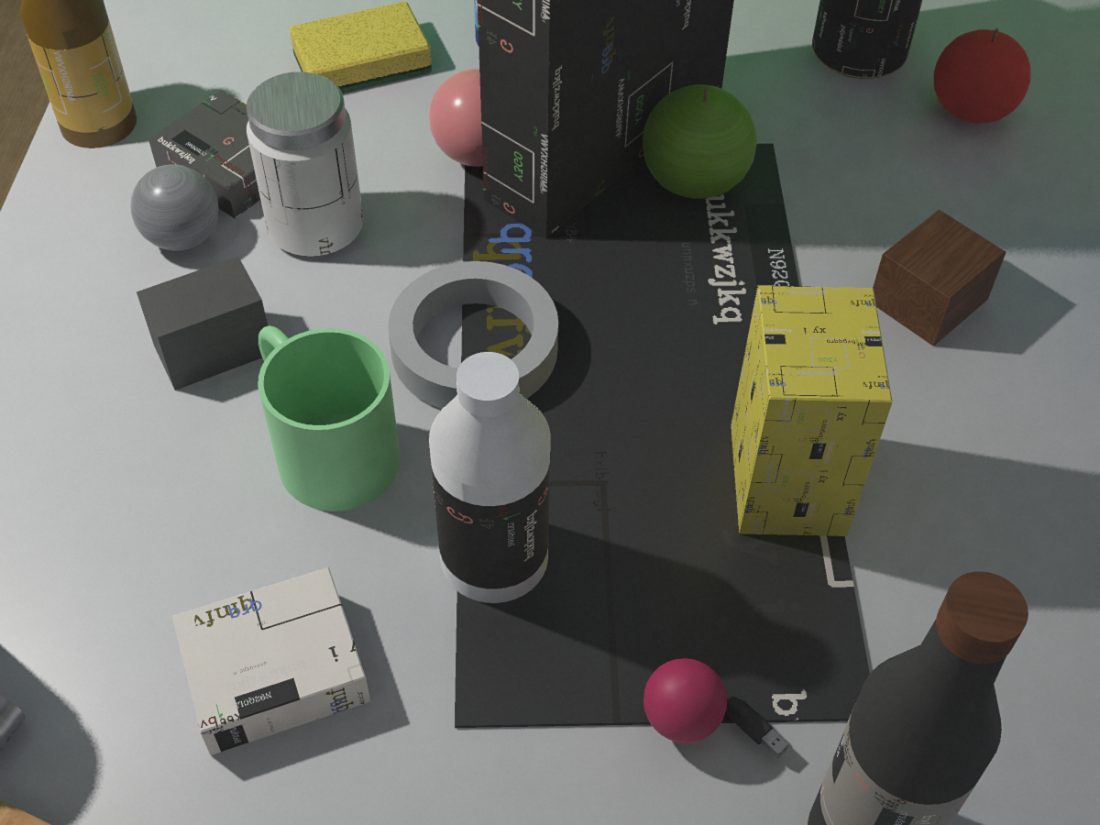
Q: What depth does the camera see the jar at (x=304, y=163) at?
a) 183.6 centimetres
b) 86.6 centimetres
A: b) 86.6 centimetres
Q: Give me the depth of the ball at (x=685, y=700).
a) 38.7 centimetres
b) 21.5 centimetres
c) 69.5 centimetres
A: c) 69.5 centimetres
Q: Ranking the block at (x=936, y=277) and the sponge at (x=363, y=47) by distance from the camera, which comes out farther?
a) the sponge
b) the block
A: a) the sponge
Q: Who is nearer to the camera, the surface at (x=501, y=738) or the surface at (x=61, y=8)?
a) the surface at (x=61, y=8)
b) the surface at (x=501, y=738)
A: b) the surface at (x=501, y=738)
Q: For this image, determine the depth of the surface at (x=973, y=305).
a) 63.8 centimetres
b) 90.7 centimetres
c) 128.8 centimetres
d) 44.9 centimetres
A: b) 90.7 centimetres
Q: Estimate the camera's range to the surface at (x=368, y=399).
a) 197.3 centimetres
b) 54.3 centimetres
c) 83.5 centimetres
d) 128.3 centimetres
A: c) 83.5 centimetres
